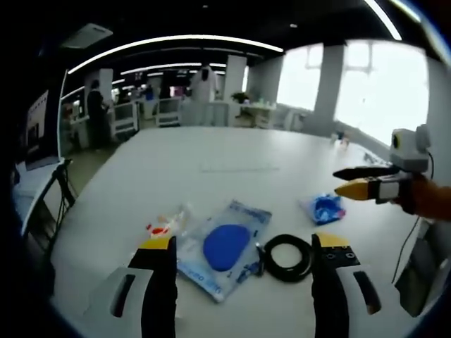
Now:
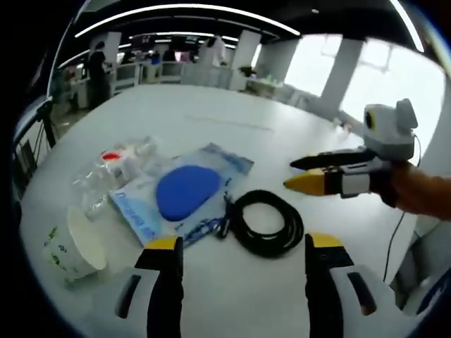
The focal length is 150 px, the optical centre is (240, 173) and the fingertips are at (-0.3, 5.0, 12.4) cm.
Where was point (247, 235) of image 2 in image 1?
[277, 270]
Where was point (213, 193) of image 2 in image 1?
[246, 244]
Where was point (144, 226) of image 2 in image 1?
[205, 280]
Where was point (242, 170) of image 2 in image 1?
[264, 221]
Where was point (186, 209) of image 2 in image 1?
[230, 260]
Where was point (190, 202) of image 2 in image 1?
[232, 254]
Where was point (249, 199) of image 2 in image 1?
[274, 243]
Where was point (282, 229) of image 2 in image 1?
[301, 261]
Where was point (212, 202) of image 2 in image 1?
[248, 251]
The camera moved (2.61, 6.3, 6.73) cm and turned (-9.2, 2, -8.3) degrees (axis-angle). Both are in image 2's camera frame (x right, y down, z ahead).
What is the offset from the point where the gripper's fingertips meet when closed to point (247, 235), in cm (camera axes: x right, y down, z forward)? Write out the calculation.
In image 1: (277, 270)
Lens distortion: too large to triangulate
Depth: about 17.4 cm
Right of the camera: about 0.9 cm
Down from the camera: about 7.6 cm
From the fingertips = (right, down, depth) - fingertips = (0.9, 7.6, 17.4) - (-0.3, 5.0, 12.4) = (1.2, 2.6, 5.0) cm
If I closed now, would that point be between the fingertips? no
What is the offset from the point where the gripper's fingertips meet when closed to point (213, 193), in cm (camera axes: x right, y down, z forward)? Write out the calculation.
In image 1: (246, 244)
Lens distortion: too large to triangulate
Depth: about 21.4 cm
Right of the camera = (x - centre x) * depth / focal length = (213 - 240) * 21.4 / 150 = -3.9 cm
Down from the camera = (y - centre y) * depth / focal length = (193 - 173) * 21.4 / 150 = 2.9 cm
From the fingertips = (right, down, depth) - fingertips = (-3.9, 2.9, 21.4) - (-0.3, 5.0, 12.4) = (-3.6, -2.1, 9.0) cm
If I closed now, would that point be between the fingertips? no
